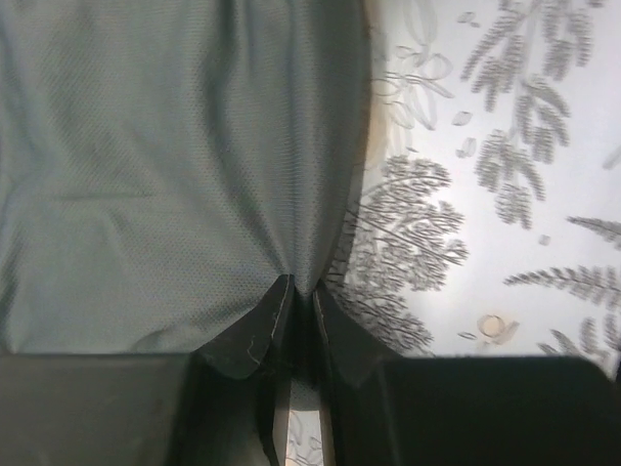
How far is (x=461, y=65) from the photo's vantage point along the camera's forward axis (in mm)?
139

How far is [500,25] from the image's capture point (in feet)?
0.444

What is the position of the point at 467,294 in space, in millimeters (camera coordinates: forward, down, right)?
(139, 21, 54)

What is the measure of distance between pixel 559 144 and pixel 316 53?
0.085 m

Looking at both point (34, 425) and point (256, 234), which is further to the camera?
point (256, 234)

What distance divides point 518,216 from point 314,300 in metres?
0.073

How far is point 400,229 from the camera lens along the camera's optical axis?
14.4 cm

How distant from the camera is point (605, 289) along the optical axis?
0.128 metres

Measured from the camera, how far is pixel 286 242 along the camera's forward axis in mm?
147

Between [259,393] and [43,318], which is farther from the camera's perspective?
[43,318]

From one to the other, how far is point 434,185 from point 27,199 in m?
0.166

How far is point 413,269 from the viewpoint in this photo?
0.143m

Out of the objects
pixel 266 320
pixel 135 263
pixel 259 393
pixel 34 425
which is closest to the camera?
pixel 34 425

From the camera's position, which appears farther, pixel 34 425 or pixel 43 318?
pixel 43 318

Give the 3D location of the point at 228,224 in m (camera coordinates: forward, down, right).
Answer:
(0.150, -0.003, -0.031)

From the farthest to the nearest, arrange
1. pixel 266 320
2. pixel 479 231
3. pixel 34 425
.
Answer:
pixel 479 231 > pixel 266 320 > pixel 34 425

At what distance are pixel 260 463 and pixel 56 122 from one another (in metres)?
0.157

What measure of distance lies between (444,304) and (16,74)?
19.3 cm

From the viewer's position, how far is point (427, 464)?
28 mm

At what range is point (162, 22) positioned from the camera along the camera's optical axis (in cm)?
15.3

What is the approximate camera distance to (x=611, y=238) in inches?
5.00

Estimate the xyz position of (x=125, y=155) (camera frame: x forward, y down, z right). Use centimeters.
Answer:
(15.9, -3.1, -7.4)

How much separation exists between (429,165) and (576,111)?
0.048 meters
